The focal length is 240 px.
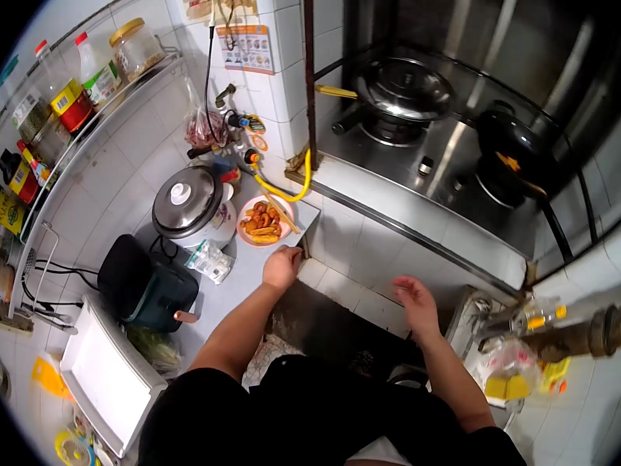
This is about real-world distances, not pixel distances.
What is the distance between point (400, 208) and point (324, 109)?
15.32 inches

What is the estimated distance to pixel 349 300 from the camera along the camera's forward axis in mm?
1326

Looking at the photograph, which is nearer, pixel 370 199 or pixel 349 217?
pixel 370 199

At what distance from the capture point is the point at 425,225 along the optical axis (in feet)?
2.16

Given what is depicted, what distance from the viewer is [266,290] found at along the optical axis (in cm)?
46.8

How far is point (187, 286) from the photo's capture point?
0.72 metres

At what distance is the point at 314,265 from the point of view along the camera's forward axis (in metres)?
1.43

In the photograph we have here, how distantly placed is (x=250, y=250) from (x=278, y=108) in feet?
1.52

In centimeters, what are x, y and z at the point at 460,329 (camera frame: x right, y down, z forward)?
(48.7, 32.0, 62.8)

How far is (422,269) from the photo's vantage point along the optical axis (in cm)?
83.3

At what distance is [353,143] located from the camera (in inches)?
33.05

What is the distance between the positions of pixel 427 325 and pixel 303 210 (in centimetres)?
60.8

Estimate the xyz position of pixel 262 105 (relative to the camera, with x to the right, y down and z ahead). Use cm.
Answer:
(-13.3, -33.9, 56.6)

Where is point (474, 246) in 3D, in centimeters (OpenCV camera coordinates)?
(49.8, 4.1, 60.8)

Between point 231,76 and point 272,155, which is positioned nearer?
point 231,76

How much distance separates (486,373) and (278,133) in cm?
100.6

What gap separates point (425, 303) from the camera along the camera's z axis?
14.77 inches

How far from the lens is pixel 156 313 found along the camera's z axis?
2.178ft

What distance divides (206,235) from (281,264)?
31.3 centimetres

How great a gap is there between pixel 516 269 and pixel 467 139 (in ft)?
1.55
